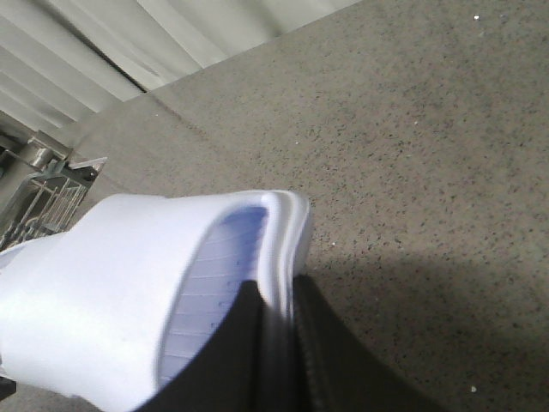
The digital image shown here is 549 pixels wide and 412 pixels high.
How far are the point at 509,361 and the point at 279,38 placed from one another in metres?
0.563

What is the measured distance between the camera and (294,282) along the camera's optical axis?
0.353ft

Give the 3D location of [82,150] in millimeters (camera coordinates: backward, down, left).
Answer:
(-1070, -117, 493)

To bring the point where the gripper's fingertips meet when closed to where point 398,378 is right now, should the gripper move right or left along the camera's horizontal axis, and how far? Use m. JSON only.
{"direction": "right", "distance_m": 0.019}

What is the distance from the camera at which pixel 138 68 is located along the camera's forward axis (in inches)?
35.21

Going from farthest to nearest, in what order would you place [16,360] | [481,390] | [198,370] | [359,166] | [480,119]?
[359,166]
[480,119]
[481,390]
[16,360]
[198,370]

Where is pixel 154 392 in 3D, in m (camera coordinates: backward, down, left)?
(-0.067, 0.031, 0.019)

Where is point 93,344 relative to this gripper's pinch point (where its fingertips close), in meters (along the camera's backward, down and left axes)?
(-0.021, 0.016, 0.061)

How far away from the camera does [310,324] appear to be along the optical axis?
0.089 meters

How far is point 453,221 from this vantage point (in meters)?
0.304

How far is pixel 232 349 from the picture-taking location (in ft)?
0.262

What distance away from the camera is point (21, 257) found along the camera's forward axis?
0.201 meters

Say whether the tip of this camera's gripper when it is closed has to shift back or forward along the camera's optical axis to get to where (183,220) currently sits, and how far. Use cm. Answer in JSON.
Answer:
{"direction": "forward", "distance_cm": 3.9}

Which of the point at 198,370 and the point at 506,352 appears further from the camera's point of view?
the point at 506,352

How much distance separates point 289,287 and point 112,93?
1.026 m

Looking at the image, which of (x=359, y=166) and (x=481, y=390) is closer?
(x=481, y=390)

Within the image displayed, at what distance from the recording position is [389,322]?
0.295 meters

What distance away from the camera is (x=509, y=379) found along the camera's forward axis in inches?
9.13

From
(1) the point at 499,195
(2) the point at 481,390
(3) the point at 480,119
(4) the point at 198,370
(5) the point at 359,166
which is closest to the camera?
(4) the point at 198,370

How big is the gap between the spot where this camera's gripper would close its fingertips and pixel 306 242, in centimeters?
2.1

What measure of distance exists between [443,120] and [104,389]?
1.065ft

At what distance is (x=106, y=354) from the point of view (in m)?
0.134

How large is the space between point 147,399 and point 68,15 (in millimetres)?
930

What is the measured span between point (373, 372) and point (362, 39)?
1.635ft

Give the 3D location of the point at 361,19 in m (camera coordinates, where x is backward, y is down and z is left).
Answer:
(-0.535, -0.225, -0.106)

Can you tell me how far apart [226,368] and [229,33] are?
0.697 metres

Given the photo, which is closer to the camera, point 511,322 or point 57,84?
point 511,322
